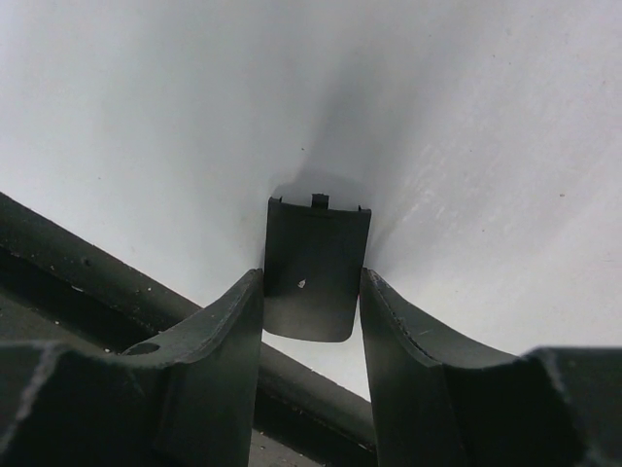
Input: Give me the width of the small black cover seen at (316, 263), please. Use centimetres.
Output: 3.6 cm
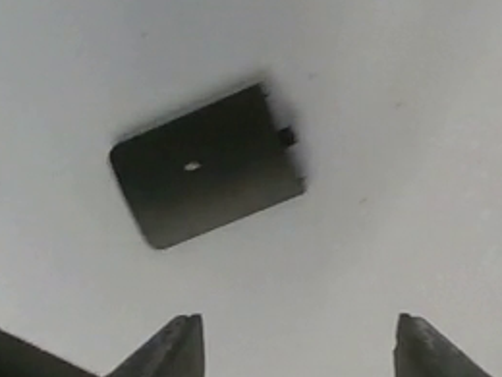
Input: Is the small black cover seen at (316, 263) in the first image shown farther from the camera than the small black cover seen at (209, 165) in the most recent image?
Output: no
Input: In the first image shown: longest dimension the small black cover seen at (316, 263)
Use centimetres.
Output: 5.8 cm
